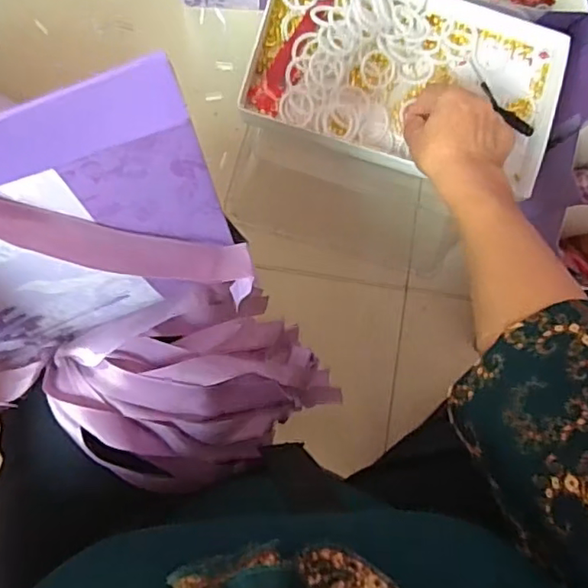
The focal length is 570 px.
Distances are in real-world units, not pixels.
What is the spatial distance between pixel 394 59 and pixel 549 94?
0.145 metres

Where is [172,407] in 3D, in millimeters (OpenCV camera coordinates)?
(-68, 64, 323)

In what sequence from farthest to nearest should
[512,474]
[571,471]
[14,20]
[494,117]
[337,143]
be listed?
[14,20] → [337,143] → [494,117] → [512,474] → [571,471]

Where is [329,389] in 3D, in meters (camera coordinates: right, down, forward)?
(0.033, 0.090, 0.540)

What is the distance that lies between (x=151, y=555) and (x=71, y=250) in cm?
13.4

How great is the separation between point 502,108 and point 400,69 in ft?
0.329

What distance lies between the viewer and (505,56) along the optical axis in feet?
1.737

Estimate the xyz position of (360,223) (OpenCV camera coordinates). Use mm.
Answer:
(83, -88, 717)

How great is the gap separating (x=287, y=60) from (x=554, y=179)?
0.297 meters

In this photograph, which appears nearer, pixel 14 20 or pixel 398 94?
pixel 398 94

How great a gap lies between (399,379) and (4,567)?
46.7 centimetres

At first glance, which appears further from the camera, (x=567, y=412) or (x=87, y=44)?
(x=87, y=44)

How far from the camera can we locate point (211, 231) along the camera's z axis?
0.788 ft

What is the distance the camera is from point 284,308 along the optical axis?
70.9cm

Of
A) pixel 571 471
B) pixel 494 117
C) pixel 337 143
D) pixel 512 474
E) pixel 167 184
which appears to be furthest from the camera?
pixel 337 143

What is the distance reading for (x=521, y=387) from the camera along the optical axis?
11.66 inches

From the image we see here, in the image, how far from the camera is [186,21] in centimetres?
70.2

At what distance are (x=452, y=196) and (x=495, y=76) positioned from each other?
195 mm

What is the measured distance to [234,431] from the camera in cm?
36.0

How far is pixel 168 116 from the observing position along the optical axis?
16.8 cm

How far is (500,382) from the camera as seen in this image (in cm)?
31.1

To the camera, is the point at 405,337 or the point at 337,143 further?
the point at 405,337

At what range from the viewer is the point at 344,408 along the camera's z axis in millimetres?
696
